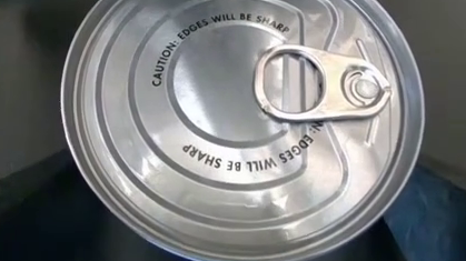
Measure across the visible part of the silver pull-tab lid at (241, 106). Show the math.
Actual span ≈ 7.8 cm
Opposite edges: (61, 106), (423, 106)
Span in the image = 423 − 61 = 362 px
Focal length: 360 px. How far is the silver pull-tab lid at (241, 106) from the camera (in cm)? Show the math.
Depth = focal length × actual span ÷ span in the image = 360 × 7.8 ÷ 362 = 7.8 cm
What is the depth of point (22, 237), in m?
0.068
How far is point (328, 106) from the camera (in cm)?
7.5
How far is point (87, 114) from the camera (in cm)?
7.5
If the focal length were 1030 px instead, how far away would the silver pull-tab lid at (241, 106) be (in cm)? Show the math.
Depth = focal length × actual span ÷ span in the image = 1030 × 7.8 ÷ 362 = 22.2 cm
